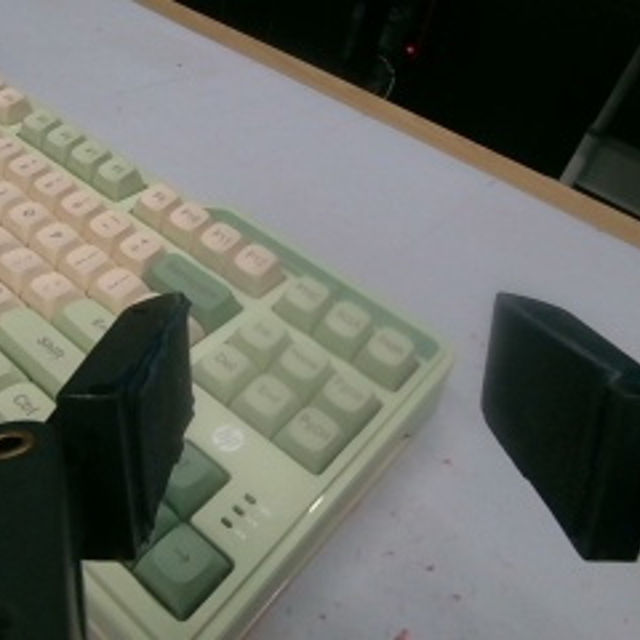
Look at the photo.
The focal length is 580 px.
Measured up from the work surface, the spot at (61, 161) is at 3 cm.
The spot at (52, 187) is 3 cm above the work surface.
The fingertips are 10 cm off the work surface.
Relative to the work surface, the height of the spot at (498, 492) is 0 cm.
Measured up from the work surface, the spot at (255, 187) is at 0 cm.
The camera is 18 cm above the work surface.
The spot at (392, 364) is 4 cm above the work surface.
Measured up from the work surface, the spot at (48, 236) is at 3 cm.
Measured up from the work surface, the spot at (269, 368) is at 3 cm.
